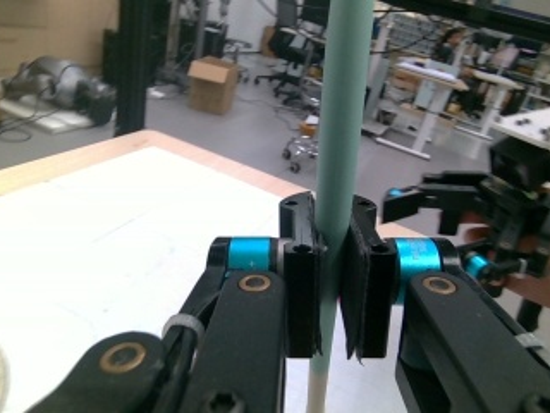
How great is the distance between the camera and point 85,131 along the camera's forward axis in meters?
2.15

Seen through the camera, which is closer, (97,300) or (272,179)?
(97,300)

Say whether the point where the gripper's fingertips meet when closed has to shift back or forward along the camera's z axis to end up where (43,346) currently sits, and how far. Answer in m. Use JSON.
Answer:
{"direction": "forward", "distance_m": 0.165}

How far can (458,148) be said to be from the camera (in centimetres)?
369.7

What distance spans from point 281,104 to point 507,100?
11.090ft

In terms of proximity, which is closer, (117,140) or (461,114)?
(117,140)

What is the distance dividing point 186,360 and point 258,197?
19.97 inches

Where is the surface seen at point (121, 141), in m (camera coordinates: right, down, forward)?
(-0.271, -0.114, 0.666)

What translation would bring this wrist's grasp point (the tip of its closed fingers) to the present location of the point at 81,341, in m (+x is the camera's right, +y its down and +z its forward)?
(-0.160, 0.096, 0.175)

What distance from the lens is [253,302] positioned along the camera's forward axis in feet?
0.21

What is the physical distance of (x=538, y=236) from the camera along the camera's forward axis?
0.863 ft

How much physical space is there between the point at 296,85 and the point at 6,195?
3.75 m

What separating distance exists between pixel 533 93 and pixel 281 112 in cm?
361.6

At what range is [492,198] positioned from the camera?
296 millimetres

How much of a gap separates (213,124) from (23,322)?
2.59 m

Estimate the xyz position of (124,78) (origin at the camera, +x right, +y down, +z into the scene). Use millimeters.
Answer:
(-514, -439, 1290)

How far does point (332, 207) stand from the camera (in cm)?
8.7

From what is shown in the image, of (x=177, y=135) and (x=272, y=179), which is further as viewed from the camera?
(x=177, y=135)

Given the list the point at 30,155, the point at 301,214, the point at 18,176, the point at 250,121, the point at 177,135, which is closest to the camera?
the point at 301,214

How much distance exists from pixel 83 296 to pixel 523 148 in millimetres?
376

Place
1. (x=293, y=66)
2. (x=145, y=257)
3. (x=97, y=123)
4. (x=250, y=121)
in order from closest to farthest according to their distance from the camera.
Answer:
(x=145, y=257)
(x=97, y=123)
(x=250, y=121)
(x=293, y=66)

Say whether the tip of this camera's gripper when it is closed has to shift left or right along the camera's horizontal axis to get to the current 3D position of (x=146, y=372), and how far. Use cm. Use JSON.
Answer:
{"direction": "left", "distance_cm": 3.1}

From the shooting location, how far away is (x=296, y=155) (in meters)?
2.37

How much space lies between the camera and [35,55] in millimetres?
2572

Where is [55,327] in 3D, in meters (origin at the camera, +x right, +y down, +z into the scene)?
(-0.170, 0.094, 0.294)

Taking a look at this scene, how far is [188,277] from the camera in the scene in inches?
14.76

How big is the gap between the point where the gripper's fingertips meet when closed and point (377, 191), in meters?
2.28
